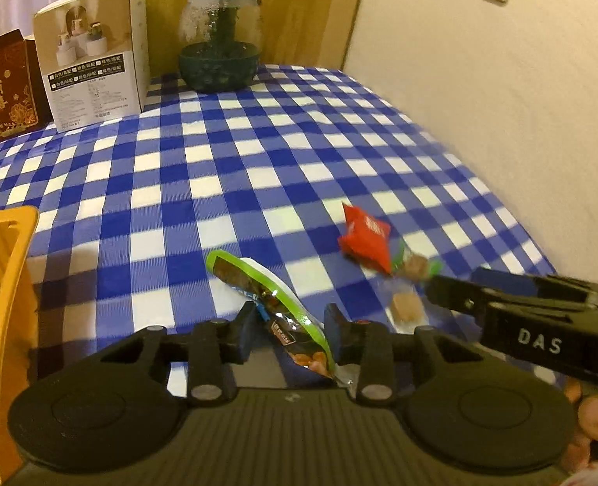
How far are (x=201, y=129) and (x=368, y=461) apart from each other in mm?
340

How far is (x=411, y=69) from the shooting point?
1.303 feet

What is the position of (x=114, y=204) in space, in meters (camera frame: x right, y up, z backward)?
(-0.160, 0.033, -0.216)

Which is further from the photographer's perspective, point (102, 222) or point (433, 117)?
point (433, 117)

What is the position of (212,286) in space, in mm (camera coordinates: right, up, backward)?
(-57, -29, -186)

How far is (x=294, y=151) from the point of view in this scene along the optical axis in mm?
303

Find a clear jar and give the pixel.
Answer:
[218, 66]

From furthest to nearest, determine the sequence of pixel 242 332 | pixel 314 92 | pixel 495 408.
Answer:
1. pixel 314 92
2. pixel 242 332
3. pixel 495 408

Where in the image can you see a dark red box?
(11, 89)

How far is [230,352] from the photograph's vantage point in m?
0.09

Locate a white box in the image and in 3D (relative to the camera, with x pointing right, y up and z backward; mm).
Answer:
(93, 66), at (-248, 214, -237)

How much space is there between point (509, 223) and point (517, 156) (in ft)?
0.29

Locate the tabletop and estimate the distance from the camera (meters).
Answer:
(222, 167), 0.267 meters

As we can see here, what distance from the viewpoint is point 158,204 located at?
224 mm

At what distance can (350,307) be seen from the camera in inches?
7.59

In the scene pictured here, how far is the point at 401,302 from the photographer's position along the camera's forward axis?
198 millimetres

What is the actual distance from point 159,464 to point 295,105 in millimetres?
415

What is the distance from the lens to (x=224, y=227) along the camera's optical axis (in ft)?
0.72

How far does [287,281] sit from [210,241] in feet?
0.21

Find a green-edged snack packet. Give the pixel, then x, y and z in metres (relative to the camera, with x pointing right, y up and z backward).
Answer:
(268, 300), at (-0.015, -0.029, -0.145)

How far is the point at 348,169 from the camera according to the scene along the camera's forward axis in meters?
0.30

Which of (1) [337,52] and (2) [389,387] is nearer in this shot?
(2) [389,387]
